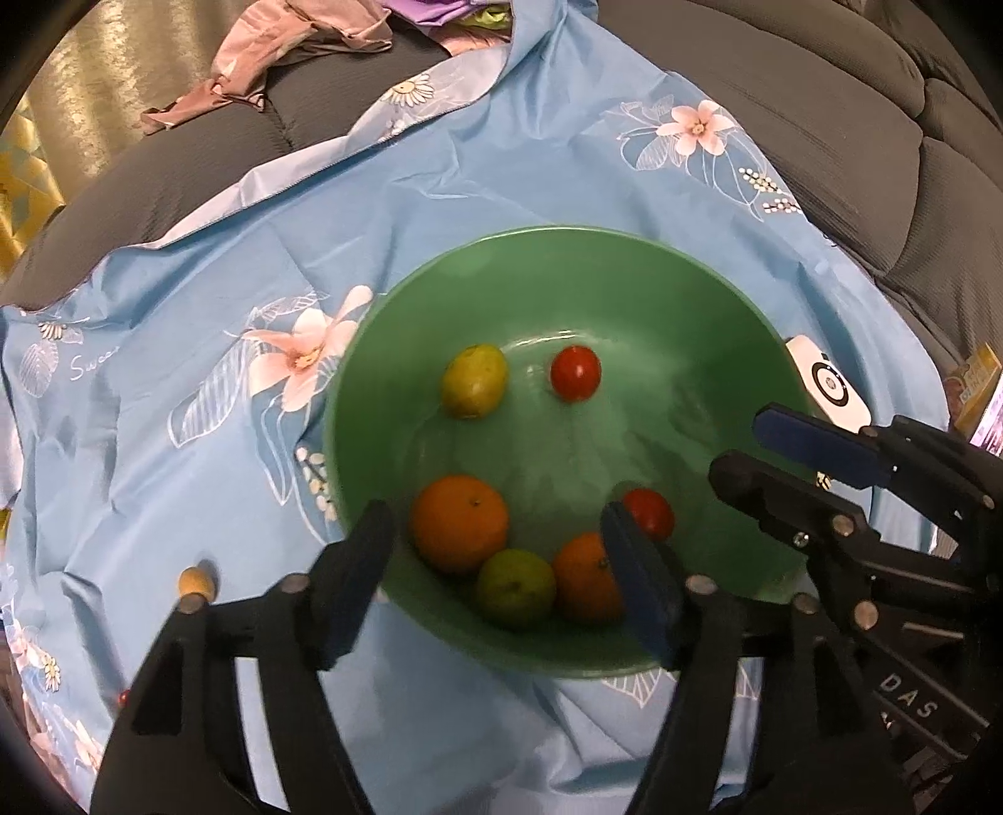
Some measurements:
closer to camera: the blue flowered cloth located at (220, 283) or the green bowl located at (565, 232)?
the green bowl
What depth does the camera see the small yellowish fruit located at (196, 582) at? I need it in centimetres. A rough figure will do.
approximately 15 centimetres
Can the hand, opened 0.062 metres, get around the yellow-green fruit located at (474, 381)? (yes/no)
yes
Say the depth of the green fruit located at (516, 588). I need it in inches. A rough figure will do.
approximately 5 inches
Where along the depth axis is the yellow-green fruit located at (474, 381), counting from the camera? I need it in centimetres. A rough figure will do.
approximately 20 centimetres
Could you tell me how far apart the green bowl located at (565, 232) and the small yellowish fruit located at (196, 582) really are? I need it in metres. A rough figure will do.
approximately 0.29 metres
